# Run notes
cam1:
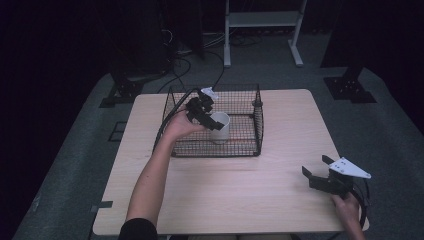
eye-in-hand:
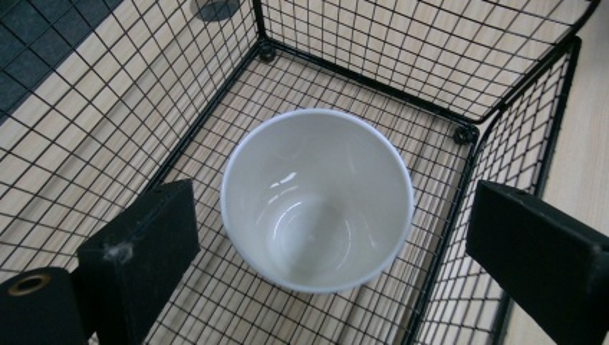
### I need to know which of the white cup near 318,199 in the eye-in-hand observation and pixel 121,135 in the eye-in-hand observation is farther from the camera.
That would be pixel 121,135 in the eye-in-hand observation.

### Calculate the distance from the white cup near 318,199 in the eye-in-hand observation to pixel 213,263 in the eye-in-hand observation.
That's roughly 84 millimetres.

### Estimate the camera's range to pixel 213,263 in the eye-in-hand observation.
Approximately 212 millimetres.

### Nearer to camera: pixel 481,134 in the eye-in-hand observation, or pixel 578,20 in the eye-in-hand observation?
Pixel 578,20 in the eye-in-hand observation is closer to the camera.

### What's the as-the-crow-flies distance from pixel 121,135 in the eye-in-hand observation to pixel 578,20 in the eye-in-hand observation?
It comes to 302 millimetres.

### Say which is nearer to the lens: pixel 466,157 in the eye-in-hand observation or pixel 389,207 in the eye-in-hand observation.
I'd say pixel 389,207 in the eye-in-hand observation.

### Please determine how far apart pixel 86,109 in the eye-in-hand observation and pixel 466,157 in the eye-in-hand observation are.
Straight line: 310 millimetres.

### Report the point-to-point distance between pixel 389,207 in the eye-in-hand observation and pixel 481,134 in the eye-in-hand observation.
I'd say 166 millimetres.

